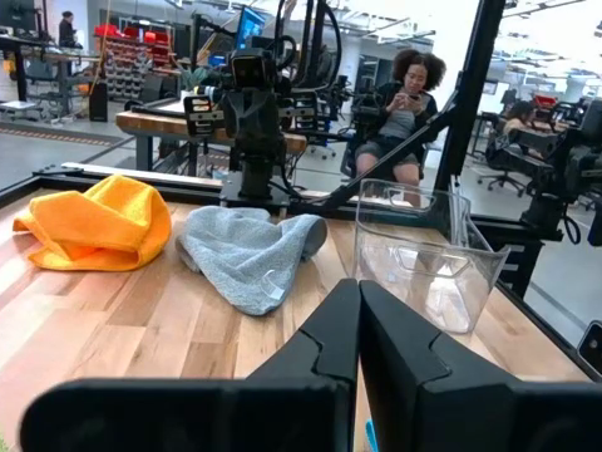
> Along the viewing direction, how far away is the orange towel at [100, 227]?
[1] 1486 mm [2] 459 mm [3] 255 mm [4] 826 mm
[2]
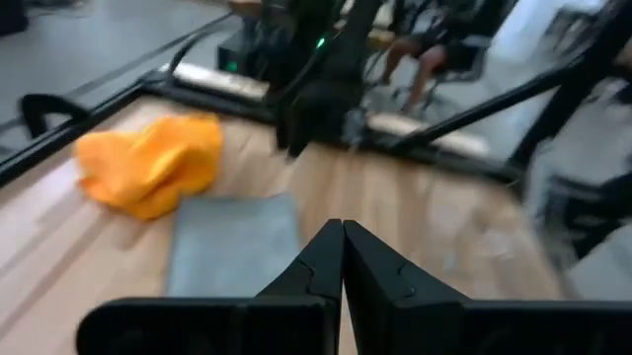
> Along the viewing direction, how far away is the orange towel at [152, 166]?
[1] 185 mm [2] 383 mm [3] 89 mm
[2]
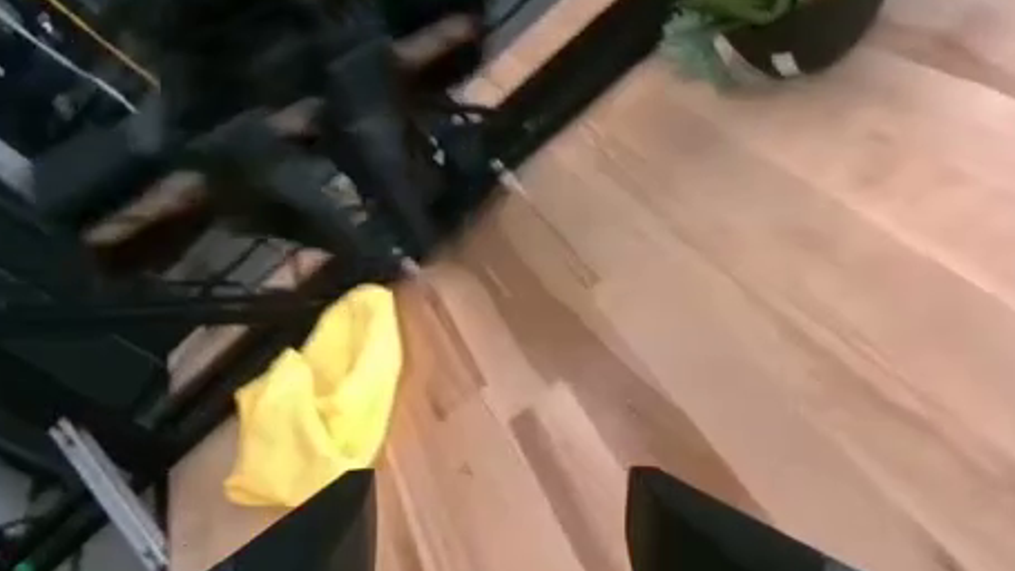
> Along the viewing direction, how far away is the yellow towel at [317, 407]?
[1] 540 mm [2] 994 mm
[1]
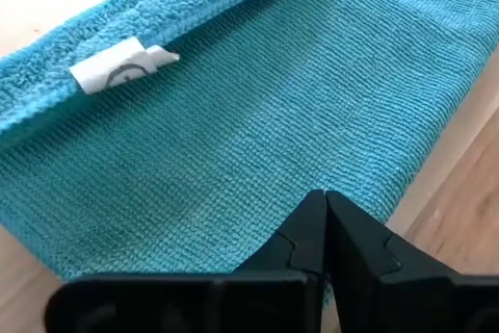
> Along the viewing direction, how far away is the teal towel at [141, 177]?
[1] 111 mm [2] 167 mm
[1]
